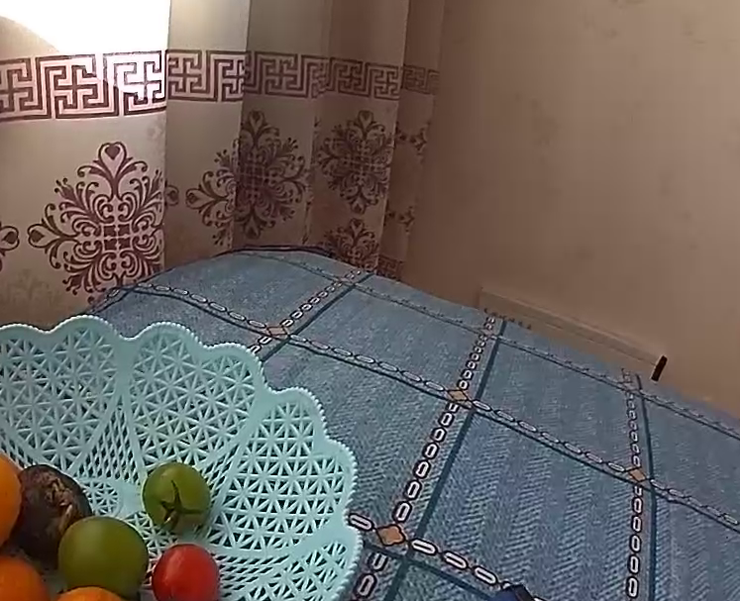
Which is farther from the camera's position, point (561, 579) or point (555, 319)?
point (555, 319)

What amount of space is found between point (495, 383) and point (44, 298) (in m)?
0.354

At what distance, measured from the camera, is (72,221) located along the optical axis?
1.398ft

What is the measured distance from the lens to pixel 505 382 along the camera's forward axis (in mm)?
414

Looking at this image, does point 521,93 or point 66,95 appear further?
point 521,93

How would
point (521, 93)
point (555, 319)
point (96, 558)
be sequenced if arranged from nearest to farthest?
point (96, 558), point (521, 93), point (555, 319)

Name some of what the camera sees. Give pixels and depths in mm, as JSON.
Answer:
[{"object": "stem star", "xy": [174, 502], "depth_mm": 225}, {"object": "blue checked tablecloth", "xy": [593, 522], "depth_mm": 302}]

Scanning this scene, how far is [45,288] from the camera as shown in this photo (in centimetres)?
44.4

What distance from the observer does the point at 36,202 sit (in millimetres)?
418

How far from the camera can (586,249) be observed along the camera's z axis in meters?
1.165

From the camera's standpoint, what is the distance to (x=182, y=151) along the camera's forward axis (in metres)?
0.538

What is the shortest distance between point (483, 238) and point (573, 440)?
0.894 meters

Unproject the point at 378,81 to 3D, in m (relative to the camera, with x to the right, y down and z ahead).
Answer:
(0.023, -0.302, 0.809)

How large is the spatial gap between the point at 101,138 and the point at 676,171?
3.347ft

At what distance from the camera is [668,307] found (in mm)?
1134

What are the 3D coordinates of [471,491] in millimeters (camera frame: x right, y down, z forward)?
(54, 95, 299)

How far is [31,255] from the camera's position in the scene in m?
0.433

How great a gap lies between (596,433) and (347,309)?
0.671 ft
